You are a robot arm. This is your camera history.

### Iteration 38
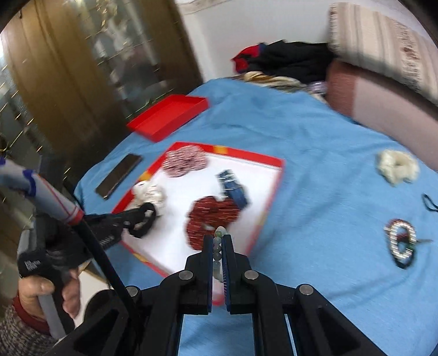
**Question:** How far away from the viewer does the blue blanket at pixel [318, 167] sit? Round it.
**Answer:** 31 centimetres

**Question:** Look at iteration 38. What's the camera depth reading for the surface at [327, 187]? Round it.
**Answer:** 28 centimetres

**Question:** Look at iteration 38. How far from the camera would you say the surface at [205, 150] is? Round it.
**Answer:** 40 centimetres


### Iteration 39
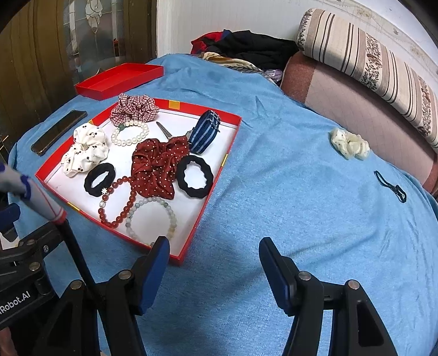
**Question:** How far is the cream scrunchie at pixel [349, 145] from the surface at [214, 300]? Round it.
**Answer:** 41 centimetres

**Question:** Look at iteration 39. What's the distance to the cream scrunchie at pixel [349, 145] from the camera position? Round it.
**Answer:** 33 centimetres

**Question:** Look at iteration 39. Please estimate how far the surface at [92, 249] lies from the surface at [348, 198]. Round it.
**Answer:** 39 centimetres

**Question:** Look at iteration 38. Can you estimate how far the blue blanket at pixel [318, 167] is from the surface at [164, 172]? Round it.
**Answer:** 33 centimetres

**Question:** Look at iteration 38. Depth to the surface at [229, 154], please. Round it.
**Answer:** 37 centimetres

